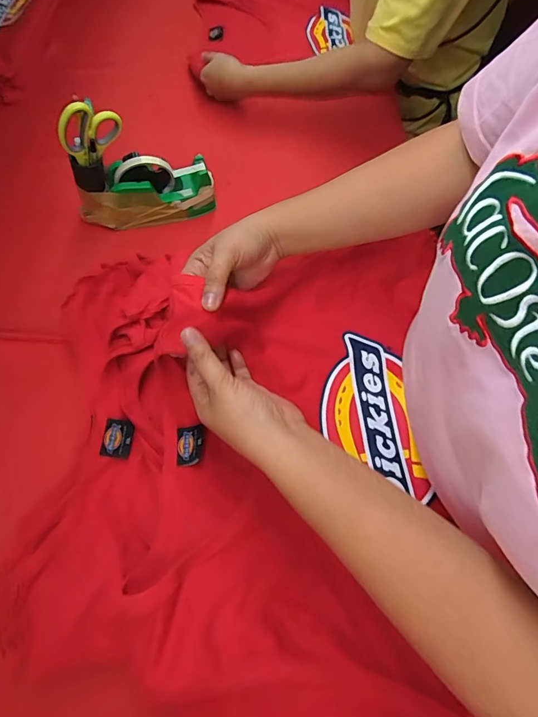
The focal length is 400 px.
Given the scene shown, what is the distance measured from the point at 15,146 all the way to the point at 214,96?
360 mm

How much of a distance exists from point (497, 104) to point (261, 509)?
425mm

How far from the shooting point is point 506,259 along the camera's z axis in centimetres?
22.6

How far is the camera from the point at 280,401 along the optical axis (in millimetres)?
381

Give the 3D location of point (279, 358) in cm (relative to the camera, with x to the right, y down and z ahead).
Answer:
(1.2, -0.4, 49.5)

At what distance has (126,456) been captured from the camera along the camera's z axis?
45.7cm

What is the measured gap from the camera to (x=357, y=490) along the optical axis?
1.071 feet

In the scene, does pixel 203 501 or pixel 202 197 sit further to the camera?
pixel 202 197

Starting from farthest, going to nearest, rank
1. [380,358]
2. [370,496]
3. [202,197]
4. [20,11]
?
[20,11] → [202,197] → [380,358] → [370,496]

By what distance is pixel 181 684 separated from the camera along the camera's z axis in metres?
0.361

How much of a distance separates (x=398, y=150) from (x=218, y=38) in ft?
2.127

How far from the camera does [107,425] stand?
0.455m

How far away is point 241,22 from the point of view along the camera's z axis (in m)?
0.765

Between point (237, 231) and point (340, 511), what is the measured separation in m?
0.280

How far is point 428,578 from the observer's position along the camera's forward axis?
29.0 cm

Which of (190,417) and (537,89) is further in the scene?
(190,417)

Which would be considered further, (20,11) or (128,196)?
(20,11)

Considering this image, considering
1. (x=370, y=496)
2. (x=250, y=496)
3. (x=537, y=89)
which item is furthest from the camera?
(x=250, y=496)

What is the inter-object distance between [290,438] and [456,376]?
133 mm

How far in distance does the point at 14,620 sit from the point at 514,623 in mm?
392

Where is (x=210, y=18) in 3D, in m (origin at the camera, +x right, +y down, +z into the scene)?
(-0.126, -0.728, 0.752)

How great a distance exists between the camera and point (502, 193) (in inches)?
9.25

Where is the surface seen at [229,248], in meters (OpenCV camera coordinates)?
(-0.041, -0.114, 0.393)
